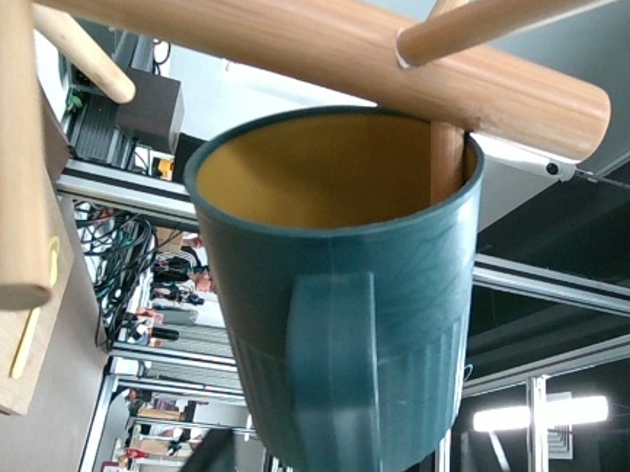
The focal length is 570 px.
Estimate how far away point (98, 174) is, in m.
0.714
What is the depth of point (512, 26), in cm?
12.8
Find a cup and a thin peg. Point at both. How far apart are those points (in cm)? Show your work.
Cup: pixel (354, 276), depth ≈ 12.8 cm
Thin peg: pixel (499, 15), depth ≈ 12.7 cm
Difference in the image plane ≈ 6.7 cm
Depth difference = 12.8 − 12.7 = 0.1 cm
Straight-line distance = √(difference in the image plane² + depth difference²) = √(6.7² + 0.1²) = 6.7 cm
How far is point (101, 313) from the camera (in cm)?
139.6
